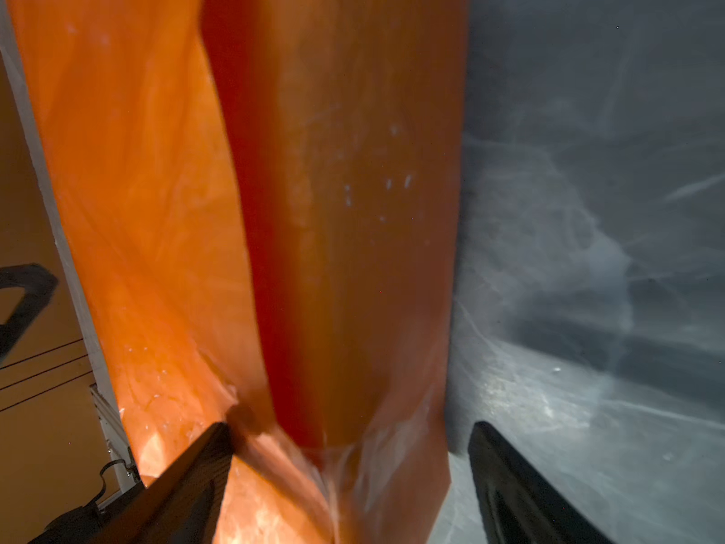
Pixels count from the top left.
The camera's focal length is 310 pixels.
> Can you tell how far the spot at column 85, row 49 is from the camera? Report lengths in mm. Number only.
72
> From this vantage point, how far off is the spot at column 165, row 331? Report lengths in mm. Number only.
94
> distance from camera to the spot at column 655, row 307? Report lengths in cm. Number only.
9.2
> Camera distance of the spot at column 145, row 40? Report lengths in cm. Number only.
5.7
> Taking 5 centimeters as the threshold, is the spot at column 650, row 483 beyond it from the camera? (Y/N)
Y.
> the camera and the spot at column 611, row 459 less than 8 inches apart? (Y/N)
Y.
